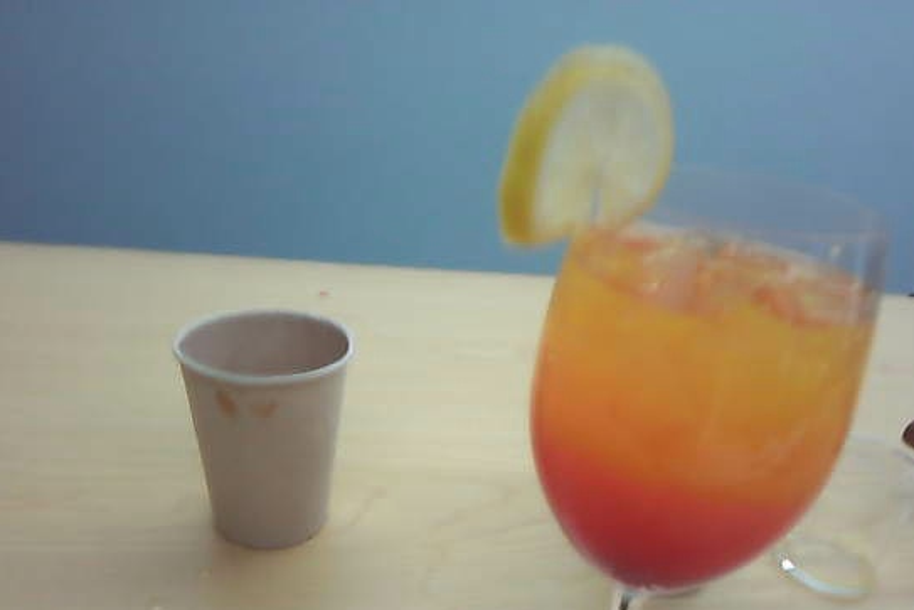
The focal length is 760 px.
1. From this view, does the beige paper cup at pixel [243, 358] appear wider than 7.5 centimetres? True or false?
false
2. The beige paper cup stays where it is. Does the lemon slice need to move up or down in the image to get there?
down
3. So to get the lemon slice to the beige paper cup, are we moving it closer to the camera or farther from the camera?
farther
